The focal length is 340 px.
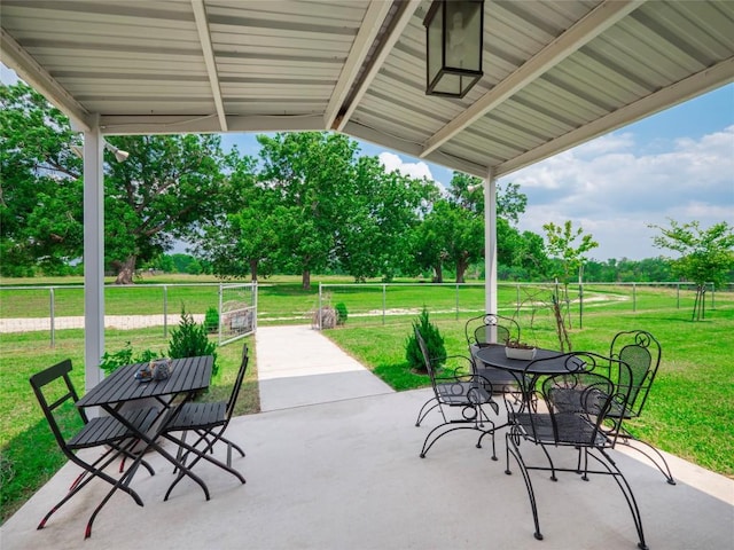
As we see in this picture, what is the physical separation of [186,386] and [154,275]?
21490mm

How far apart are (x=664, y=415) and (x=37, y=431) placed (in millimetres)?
6020

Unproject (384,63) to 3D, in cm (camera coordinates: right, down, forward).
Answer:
(13, -158, 257)

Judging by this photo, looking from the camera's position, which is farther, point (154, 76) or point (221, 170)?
point (221, 170)

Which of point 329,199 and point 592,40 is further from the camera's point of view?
point 329,199

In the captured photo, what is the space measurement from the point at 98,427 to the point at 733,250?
41.7 feet

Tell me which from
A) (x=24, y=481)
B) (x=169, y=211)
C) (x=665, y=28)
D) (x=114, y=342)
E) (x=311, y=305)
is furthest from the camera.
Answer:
(x=169, y=211)

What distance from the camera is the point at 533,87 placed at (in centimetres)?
264

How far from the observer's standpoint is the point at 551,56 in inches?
86.0

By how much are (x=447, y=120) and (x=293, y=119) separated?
4.98 feet

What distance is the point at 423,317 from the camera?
471 centimetres

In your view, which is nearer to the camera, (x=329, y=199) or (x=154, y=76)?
(x=154, y=76)

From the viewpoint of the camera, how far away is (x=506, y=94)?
2600 millimetres

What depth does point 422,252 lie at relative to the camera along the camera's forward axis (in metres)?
23.9

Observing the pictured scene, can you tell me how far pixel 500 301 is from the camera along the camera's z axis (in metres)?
13.6

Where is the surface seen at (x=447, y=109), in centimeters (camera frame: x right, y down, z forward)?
(74, -151, 314)

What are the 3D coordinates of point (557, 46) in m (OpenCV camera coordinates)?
(1.18, -1.42, 2.13)

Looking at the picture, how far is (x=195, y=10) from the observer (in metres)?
1.82

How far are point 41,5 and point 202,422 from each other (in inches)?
100

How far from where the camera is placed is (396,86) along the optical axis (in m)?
2.84

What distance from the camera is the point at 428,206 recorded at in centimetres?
2766

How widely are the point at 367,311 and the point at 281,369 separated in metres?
6.77

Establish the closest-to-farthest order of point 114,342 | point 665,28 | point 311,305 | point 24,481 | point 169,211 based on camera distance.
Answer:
point 665,28 < point 24,481 < point 114,342 < point 311,305 < point 169,211
